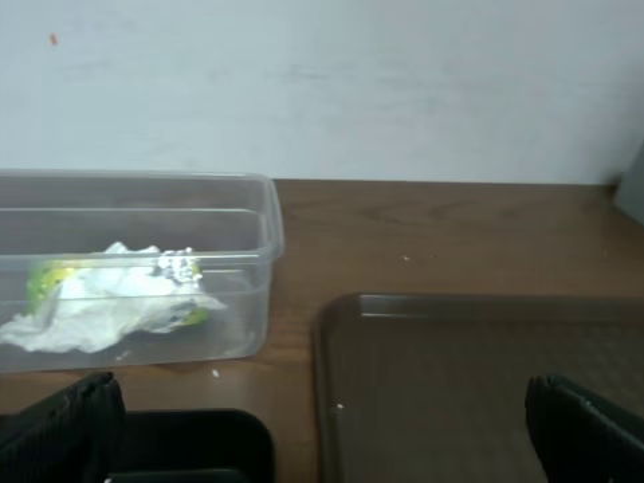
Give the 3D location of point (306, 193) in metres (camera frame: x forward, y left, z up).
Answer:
(0.595, 0.021, 0.065)

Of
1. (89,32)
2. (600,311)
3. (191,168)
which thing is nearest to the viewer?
(600,311)

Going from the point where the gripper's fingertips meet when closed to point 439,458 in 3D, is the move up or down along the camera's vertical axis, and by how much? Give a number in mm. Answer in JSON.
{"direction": "down", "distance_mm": 101}

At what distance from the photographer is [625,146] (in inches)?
27.46

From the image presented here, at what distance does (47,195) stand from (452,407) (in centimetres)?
35.7

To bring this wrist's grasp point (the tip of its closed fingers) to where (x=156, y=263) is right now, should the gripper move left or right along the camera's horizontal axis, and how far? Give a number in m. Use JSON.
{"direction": "left", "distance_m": 0.102}

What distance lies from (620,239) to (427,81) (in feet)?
1.070

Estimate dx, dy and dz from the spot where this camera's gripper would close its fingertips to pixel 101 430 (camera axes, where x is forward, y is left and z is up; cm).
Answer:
(-0.5, 4.6, -0.6)

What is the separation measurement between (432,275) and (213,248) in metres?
0.220

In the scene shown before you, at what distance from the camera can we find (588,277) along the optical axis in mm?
470

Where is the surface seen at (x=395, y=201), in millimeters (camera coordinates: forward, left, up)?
(597, -100, 54)

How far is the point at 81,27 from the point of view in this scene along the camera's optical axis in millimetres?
496

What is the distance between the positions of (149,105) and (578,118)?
620 mm

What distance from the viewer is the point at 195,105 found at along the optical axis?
55.8cm

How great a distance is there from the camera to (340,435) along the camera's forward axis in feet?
0.907

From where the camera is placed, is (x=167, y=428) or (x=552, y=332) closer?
(x=167, y=428)

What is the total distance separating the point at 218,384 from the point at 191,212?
152 mm

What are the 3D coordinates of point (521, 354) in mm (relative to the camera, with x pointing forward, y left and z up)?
(354, -163, -93)

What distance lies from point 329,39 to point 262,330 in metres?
0.393

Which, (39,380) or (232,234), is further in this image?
(232,234)

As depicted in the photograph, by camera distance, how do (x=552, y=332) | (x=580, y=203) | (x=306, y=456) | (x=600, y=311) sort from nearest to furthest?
(x=306, y=456), (x=552, y=332), (x=600, y=311), (x=580, y=203)

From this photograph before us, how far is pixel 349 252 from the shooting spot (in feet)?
1.553

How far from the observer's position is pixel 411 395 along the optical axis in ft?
1.015

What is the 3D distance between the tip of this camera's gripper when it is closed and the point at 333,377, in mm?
233

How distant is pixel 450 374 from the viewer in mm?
329

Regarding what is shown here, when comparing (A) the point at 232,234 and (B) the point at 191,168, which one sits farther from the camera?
(B) the point at 191,168

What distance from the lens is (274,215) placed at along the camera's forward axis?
1.039 ft
